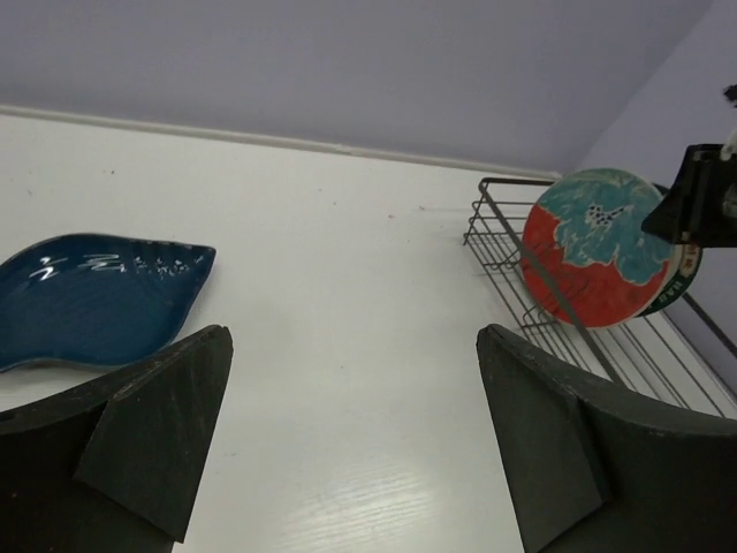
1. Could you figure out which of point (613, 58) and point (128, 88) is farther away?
Point (613, 58)
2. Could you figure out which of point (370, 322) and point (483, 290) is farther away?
Point (483, 290)
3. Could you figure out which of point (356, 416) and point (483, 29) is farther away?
Point (483, 29)
